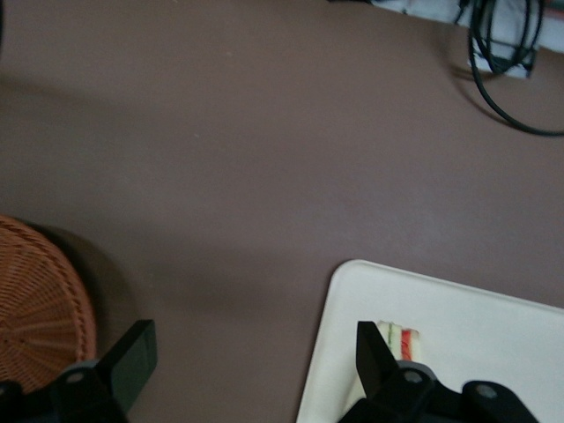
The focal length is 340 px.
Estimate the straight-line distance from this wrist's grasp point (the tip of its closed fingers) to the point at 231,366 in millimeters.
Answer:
293

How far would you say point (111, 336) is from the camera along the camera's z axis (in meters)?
0.423

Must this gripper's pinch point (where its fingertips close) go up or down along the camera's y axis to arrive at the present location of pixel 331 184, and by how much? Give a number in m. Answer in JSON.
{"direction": "up", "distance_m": 0.091}

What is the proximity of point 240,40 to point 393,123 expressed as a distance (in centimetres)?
22.1

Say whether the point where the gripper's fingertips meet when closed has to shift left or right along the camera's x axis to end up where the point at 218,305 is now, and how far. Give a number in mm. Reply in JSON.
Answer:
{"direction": "left", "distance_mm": 70}

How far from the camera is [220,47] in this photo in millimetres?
433

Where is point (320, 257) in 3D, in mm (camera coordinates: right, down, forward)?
(44, 51, 421)

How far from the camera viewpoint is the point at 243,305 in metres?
0.421

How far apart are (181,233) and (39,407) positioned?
0.335m

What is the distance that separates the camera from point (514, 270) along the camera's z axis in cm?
41.4

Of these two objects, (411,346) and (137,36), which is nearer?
(411,346)

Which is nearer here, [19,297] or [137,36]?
[19,297]

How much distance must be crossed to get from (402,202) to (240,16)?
0.312 meters

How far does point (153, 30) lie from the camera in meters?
0.436

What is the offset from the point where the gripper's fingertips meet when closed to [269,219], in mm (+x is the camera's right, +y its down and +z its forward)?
(-7, -48, 260)

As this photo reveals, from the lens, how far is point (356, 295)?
415 millimetres

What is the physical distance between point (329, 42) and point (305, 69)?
45 millimetres

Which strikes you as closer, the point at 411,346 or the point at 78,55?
the point at 411,346

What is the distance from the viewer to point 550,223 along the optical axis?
1.361 ft

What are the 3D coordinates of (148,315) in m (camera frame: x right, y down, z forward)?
(-0.169, 0.124, 0.423)

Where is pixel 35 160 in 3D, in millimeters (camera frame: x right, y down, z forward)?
(-317, -71, 433)

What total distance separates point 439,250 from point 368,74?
236 millimetres

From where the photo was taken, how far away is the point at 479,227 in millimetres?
417

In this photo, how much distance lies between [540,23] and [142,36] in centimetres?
48.4

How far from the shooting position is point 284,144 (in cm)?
42.7
